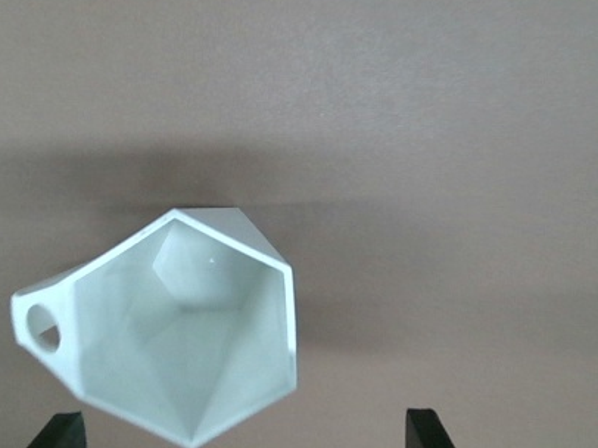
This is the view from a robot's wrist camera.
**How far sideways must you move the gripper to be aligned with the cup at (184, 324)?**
34 mm left

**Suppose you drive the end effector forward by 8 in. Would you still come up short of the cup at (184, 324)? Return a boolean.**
false

